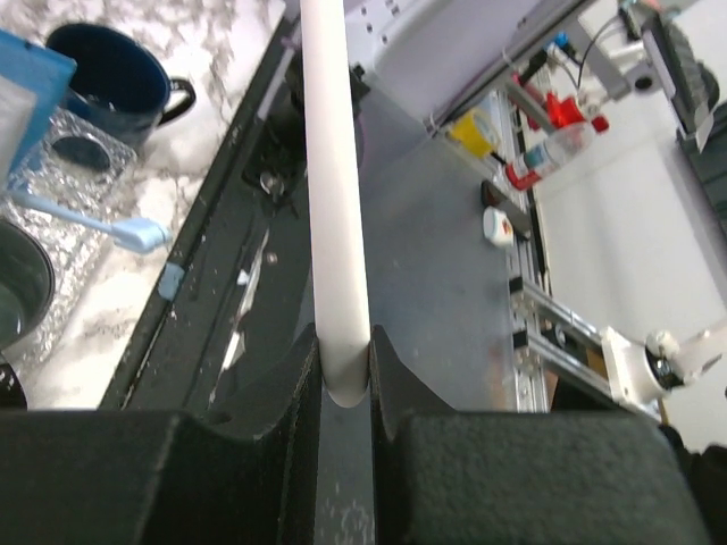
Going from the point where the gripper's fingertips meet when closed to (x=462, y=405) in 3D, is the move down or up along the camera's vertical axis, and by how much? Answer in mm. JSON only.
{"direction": "down", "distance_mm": 152}

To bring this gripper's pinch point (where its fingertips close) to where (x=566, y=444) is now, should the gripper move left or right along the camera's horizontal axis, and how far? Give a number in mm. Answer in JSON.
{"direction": "right", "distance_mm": 21}

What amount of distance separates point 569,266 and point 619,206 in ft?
1.36

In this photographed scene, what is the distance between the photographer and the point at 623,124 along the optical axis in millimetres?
2615

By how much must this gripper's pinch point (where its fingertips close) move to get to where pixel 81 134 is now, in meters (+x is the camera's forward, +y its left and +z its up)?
(0.169, 0.200, 0.123)

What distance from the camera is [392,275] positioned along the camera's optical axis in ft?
1.98

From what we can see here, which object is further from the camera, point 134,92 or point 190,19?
point 190,19

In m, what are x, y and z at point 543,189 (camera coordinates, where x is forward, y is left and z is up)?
(2.943, -1.169, 0.591)

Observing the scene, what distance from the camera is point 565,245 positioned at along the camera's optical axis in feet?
8.62

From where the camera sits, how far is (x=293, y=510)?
6.4cm

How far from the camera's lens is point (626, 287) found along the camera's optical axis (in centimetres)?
221.9

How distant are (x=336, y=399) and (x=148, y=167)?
1.336 ft

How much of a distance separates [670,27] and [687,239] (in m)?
1.90

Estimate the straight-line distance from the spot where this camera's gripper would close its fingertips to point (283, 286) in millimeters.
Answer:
343

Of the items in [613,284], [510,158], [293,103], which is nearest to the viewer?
[293,103]

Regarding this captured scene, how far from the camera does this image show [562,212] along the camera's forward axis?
2.73 meters

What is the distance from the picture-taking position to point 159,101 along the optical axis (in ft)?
1.26

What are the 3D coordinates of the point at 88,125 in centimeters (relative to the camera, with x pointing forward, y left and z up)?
(32.2, 20.4, 11.2)

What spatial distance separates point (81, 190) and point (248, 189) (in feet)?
0.58

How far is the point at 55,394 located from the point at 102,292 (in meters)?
0.09

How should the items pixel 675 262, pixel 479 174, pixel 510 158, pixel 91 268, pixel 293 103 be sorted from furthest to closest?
pixel 675 262 > pixel 510 158 > pixel 479 174 > pixel 293 103 > pixel 91 268

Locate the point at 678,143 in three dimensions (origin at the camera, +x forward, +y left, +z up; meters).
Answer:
(2.276, -1.611, 0.696)

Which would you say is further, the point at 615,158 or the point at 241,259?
the point at 615,158

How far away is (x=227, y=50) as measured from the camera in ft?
1.90

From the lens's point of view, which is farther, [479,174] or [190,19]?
[479,174]

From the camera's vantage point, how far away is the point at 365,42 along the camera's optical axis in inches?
17.52

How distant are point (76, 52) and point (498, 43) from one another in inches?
23.97
